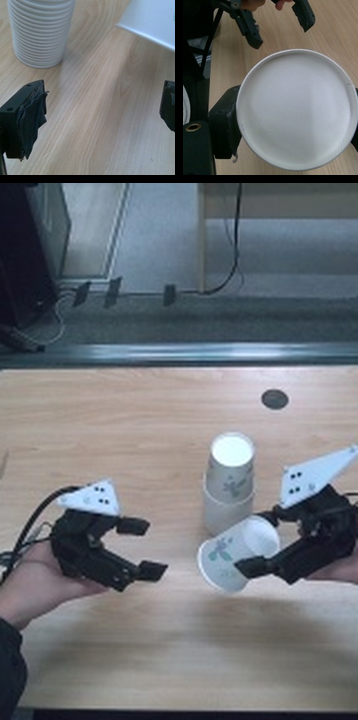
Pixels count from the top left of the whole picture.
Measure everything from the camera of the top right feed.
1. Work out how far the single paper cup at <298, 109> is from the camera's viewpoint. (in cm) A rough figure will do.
8 cm
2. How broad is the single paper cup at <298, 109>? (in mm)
55 mm
